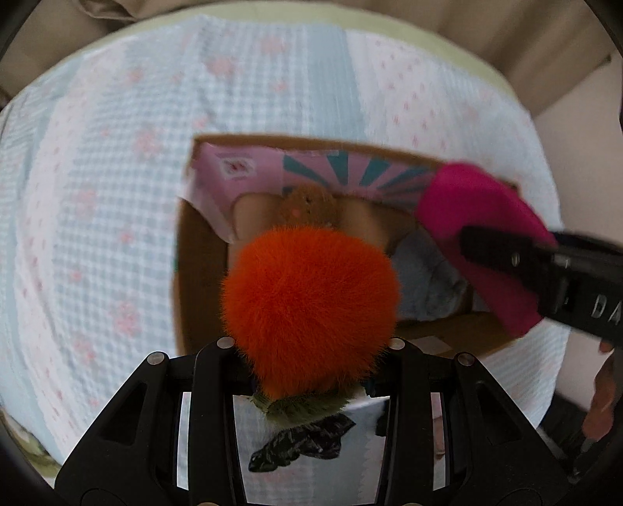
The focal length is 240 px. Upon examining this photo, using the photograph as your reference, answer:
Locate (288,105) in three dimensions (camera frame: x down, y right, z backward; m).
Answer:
(-0.153, -0.026, -0.242)

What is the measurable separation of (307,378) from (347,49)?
0.387 metres

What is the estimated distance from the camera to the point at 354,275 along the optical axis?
0.078 meters

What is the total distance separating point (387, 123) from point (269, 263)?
0.820ft

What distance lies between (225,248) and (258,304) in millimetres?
139

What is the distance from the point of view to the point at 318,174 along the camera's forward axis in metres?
0.170

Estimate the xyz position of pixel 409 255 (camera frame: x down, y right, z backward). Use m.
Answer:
(0.013, 0.086, -0.203)

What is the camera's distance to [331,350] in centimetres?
6.8

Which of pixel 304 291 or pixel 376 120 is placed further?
pixel 376 120

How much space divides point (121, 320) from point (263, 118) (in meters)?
0.262

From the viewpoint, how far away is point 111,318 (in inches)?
6.94

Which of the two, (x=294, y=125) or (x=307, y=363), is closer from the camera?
(x=307, y=363)

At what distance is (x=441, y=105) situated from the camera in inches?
10.58

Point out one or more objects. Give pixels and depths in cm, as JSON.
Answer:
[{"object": "brown plush toy", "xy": [307, 204], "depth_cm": 18.4}, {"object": "fluffy orange pom-pom toy", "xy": [309, 300], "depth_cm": 7.1}, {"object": "open cardboard box", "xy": [182, 280], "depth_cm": 12.6}]

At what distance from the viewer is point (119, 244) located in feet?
0.624

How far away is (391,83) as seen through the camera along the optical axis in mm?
266

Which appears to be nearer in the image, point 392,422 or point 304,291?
point 392,422

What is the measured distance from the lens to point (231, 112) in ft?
0.755
